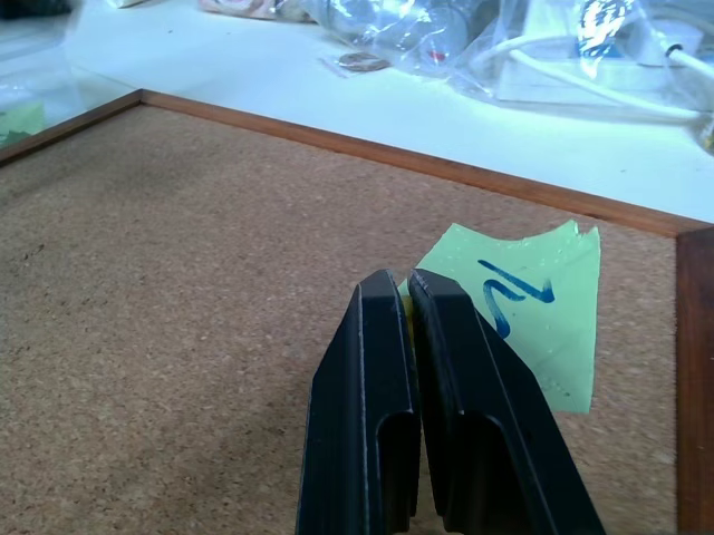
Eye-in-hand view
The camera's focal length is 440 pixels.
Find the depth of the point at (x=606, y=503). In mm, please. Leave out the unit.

124

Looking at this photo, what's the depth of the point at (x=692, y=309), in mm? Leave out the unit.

177

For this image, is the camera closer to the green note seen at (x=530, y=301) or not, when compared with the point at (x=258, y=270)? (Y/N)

Y

